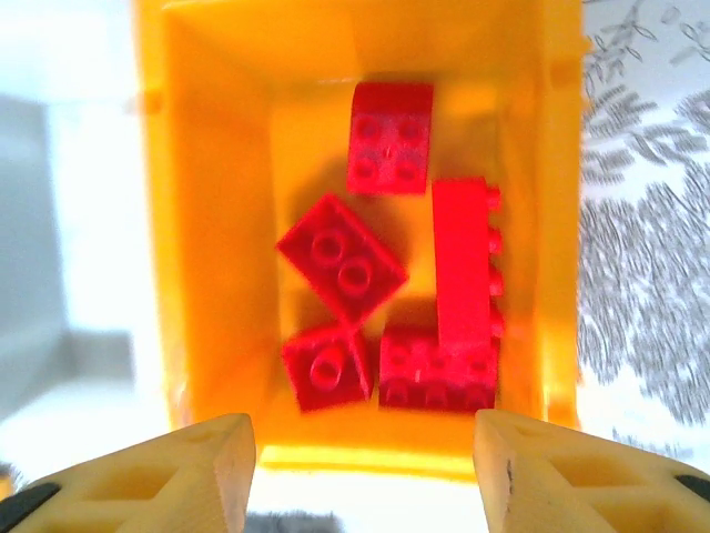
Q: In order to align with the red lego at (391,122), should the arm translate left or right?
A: right
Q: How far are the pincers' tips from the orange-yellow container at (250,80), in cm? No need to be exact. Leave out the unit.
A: 14
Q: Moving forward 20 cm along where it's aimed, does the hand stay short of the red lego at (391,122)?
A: no
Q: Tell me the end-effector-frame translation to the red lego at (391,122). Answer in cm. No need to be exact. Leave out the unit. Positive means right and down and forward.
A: 1, -5, 11
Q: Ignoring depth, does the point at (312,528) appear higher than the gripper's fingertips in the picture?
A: no
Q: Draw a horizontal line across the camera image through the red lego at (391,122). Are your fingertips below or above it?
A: below
